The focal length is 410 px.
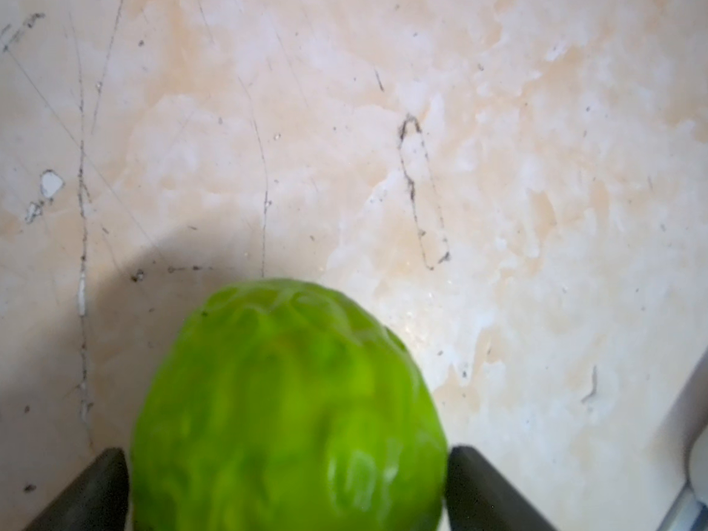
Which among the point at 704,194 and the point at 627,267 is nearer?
the point at 627,267

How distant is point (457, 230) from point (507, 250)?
26 millimetres

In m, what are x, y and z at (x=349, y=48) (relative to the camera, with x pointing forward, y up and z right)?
(0.155, 0.079, -0.003)

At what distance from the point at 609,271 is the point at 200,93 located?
0.639 feet

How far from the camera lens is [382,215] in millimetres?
158

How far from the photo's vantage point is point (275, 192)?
0.454 feet

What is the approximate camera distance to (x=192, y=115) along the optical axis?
126mm

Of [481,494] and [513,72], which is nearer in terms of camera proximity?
[481,494]

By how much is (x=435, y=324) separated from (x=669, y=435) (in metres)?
0.136

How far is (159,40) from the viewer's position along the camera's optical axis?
122 mm

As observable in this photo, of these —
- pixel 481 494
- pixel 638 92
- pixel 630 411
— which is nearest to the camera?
pixel 481 494

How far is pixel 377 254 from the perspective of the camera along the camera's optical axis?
15.6 centimetres

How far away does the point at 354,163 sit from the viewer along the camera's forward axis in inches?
6.04

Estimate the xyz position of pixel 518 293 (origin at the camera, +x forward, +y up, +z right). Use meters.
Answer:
(0.185, -0.010, 0.066)

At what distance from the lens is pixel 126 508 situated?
9.2cm

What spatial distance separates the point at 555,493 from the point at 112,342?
0.588 ft

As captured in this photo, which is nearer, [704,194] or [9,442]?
[9,442]

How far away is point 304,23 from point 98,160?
3.48 inches

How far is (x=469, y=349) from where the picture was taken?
6.77 inches

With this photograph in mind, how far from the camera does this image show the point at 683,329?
0.763 feet

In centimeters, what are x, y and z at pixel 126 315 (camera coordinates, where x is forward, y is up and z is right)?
(11.4, -1.4, -6.9)

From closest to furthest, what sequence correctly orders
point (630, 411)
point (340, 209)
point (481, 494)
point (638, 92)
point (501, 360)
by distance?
1. point (481, 494)
2. point (340, 209)
3. point (501, 360)
4. point (630, 411)
5. point (638, 92)

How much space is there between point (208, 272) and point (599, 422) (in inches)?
7.02
